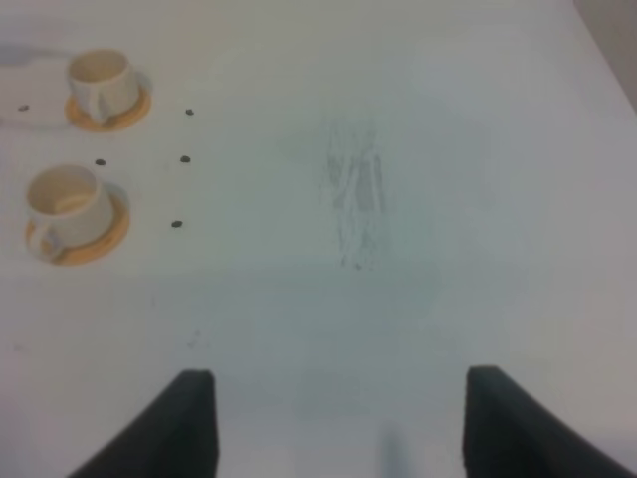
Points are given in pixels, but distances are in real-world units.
How distant is the point at [474, 359] from the point at [392, 26]?
39.1 cm.
How distant is the point at [270, 76] from the point at [536, 127]?
25.0 cm.
How distant is the point at [69, 361] from the point at [625, 446]?
36.1 cm.
Compute the depth of the point at [536, 127] in camera coordinates.
53.0 cm.
Estimate how far from the lens the point at [392, 26] is.
63.4 cm.
